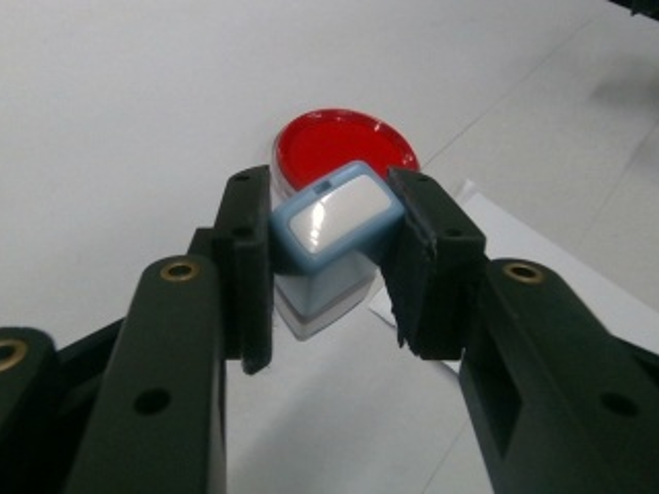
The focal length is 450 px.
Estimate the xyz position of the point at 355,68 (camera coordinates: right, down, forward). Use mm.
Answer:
(17, -124, 313)

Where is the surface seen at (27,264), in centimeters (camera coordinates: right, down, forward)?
(-12.7, 0.7, 17.9)

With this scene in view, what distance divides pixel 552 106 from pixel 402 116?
122 mm

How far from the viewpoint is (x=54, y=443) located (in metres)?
0.058

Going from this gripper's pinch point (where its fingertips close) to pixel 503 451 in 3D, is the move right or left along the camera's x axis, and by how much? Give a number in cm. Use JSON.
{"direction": "right", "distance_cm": 3.0}

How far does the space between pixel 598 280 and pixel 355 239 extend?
19.5 centimetres

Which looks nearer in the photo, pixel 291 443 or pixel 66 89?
pixel 291 443

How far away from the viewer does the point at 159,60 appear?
10.87 inches

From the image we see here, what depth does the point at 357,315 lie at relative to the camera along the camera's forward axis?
19.7cm

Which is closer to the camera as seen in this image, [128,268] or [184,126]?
[128,268]

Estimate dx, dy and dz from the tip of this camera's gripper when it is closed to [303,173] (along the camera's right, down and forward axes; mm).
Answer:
(-10, -32, 116)

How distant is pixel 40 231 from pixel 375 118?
182mm

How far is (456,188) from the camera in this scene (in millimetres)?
259

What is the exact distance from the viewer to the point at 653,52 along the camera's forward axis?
40.7 cm

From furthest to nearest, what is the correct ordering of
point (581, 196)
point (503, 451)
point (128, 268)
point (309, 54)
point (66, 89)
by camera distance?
point (309, 54) > point (581, 196) > point (66, 89) > point (128, 268) > point (503, 451)

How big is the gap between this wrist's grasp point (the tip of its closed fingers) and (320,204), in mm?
12

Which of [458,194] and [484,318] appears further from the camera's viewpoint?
[458,194]

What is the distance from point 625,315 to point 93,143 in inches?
11.08

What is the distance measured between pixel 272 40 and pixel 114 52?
0.351ft

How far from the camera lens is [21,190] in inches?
7.84

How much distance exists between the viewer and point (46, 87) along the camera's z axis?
24.2 centimetres

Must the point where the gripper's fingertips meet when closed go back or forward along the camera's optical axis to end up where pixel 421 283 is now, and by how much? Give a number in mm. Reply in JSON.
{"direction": "back", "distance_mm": 19}

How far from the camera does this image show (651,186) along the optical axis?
295mm

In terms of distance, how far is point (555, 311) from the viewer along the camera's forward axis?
0.228ft

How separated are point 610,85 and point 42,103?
401 mm

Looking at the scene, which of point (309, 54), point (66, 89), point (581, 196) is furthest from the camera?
point (309, 54)

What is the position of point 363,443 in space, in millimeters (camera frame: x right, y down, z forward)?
(12, 73, 166)
